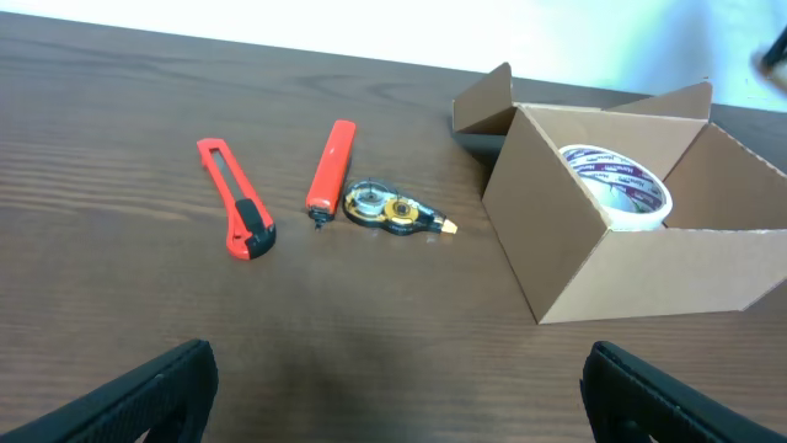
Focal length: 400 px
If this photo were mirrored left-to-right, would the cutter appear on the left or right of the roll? Right
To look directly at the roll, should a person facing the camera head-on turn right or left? Left
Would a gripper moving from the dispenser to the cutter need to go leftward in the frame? Yes
